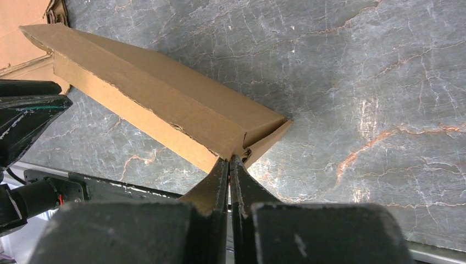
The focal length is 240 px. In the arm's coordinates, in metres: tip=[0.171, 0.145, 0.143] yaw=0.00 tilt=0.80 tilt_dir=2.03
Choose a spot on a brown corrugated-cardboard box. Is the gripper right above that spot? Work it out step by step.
Brown corrugated-cardboard box: pixel (204, 120)
Going straight down, the gripper lands at: (280, 126)
Gap right in the image ≈ -0.017 m
Gap up in the image ≈ 0.024 m
Image right, in the arm's axes = (cos(yaw), sin(yaw)) = (cos(0.00), sin(0.00)) = (1.000, 0.000)
Image up, in the arm's axes = (-sin(yaw), cos(yaw)) = (0.000, 1.000)
Move = gap right · image right + gap up · image up = -0.017 · (1.000, 0.000) + 0.024 · (0.000, 1.000) = (-0.017, 0.024) m
Goal = tip + move = (0.171, 0.145) + (-0.017, 0.024) = (0.154, 0.169) m
Distance to move = √((-0.017)² + 0.024²) = 0.029 m
Lined up (within 0.02 m)? 0.029 ≥ 0.02, so no
